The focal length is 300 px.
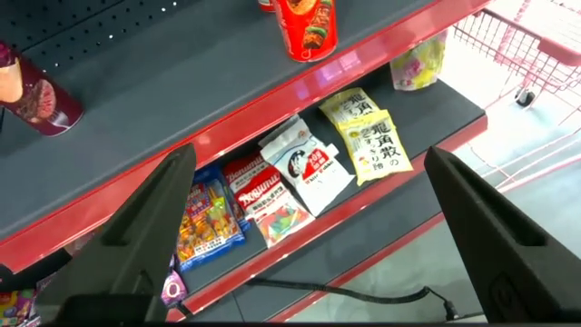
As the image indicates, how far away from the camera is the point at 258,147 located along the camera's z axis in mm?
833

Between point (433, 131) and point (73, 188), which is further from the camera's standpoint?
point (433, 131)

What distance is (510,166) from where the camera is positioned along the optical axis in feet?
3.85

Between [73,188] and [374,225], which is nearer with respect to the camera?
[73,188]

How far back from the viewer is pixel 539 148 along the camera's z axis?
1168 millimetres

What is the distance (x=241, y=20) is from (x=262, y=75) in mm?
149

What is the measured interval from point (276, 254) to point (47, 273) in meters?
0.63

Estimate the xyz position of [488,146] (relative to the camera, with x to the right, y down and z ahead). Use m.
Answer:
(0.811, -0.099, 1.228)

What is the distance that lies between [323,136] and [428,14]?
455 mm

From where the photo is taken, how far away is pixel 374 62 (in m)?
0.39

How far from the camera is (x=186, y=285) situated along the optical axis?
0.69 metres

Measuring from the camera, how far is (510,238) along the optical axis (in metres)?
0.08

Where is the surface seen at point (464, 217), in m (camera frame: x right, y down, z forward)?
(0.059, 0.016, 0.101)

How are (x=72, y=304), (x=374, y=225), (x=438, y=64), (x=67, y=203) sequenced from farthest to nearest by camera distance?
(x=374, y=225) > (x=438, y=64) > (x=67, y=203) > (x=72, y=304)

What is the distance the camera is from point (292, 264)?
1050 mm

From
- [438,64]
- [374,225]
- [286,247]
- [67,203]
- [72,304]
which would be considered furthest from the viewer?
[374,225]

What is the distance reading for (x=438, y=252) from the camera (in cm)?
108.7

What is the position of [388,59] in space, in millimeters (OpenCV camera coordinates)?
(129, -146, 392)

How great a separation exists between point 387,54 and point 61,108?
43.6cm

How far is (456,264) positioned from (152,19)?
45.36 inches

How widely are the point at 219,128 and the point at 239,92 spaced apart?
5.1cm

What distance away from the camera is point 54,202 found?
1.124ft
